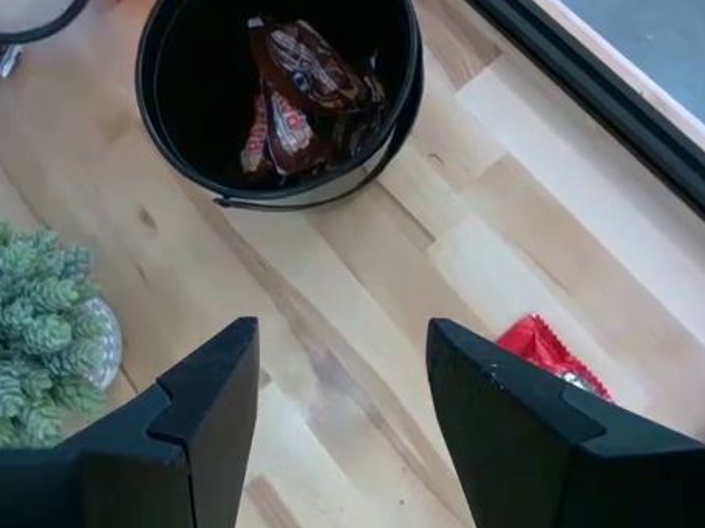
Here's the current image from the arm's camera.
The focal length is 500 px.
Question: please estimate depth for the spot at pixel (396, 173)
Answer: 34.7 cm

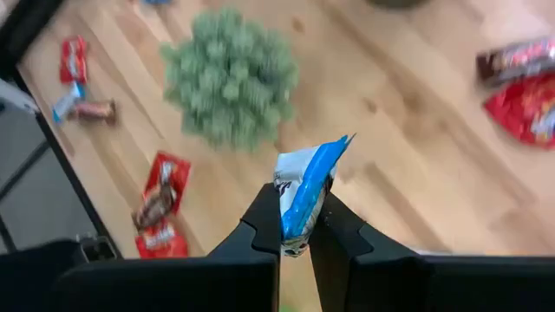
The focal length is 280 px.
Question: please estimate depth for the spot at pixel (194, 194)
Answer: 41.8 cm

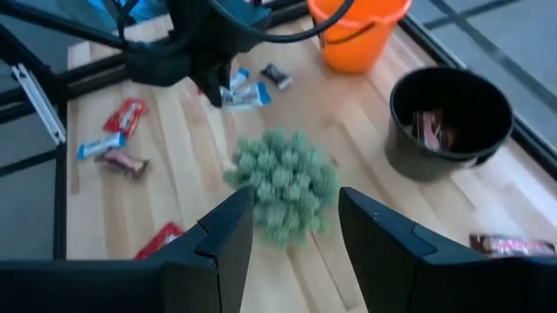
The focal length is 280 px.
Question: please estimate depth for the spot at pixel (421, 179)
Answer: 41.9 cm

